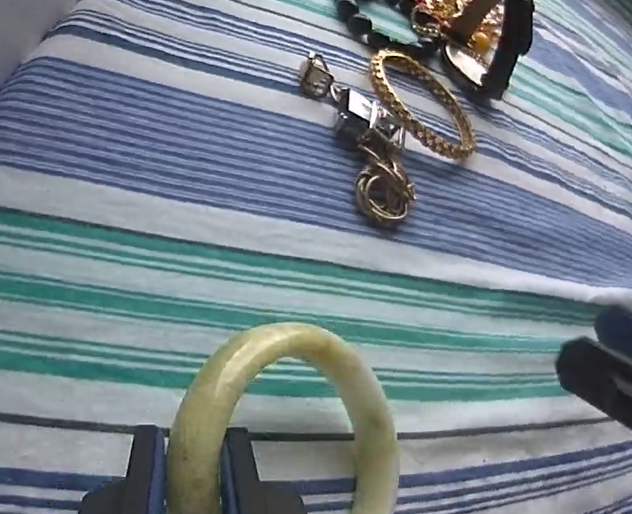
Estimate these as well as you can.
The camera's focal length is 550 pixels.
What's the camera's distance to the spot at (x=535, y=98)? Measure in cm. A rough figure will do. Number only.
36
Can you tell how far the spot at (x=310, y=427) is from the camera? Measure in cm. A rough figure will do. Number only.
16
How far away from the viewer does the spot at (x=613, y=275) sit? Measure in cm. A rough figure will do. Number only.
30
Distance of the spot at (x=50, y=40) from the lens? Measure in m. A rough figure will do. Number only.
0.18
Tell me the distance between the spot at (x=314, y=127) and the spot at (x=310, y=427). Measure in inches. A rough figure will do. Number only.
5
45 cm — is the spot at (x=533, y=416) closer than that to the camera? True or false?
true
